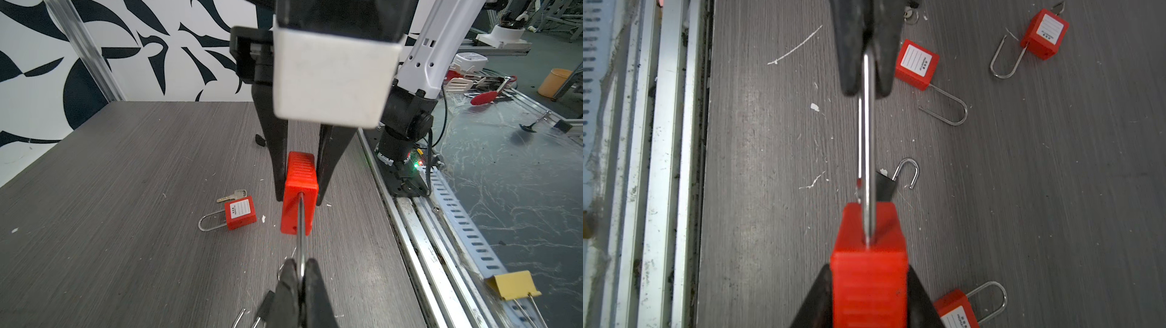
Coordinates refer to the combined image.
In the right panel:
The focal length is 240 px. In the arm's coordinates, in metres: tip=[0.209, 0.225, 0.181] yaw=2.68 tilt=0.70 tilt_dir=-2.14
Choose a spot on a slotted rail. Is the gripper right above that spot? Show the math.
Slotted rail: at (584, 105)
Spot straight below the gripper: (866, 275)
Offset right in the picture ≈ -0.280 m
Offset up in the picture ≈ 0.116 m
Picture right, in the arm's axes = (cos(yaw), sin(yaw)) = (cos(2.68), sin(2.68)) = (-0.895, 0.445)
Picture up, in the arm's axes = (-sin(yaw), cos(yaw)) = (-0.445, -0.895)
Move = offset right * picture right + offset up * picture up = -0.280 * (-0.895, 0.445) + 0.116 * (-0.445, -0.895) = (0.199, -0.228) m
Target = tip + move = (0.209, 0.225) + (0.199, -0.228) = (0.408, -0.003) m
Distance to move = sqrt(0.199^2 + (-0.228)^2) = 0.303 m
Lined up (within 0.02 m)? 0.303 >= 0.02, so no
